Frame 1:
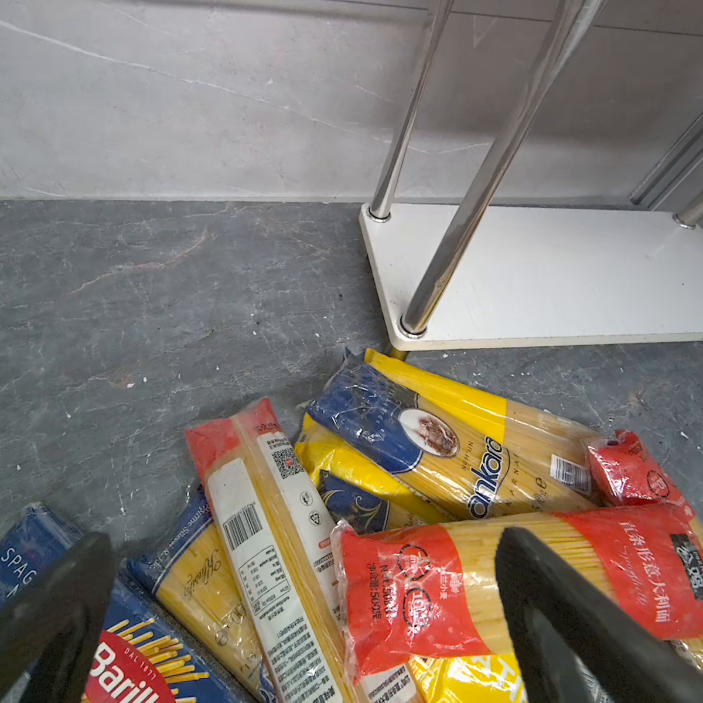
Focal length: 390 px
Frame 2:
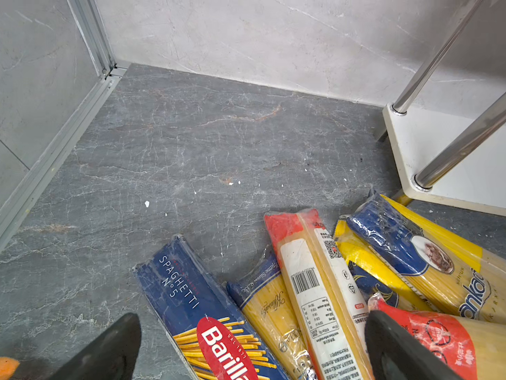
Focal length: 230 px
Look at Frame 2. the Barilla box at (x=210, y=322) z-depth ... 23.6 cm
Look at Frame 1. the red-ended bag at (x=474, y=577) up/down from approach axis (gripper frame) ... 16.2 cm down
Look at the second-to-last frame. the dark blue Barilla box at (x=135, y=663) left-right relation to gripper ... Left
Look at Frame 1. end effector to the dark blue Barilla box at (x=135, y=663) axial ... 7.5 cm
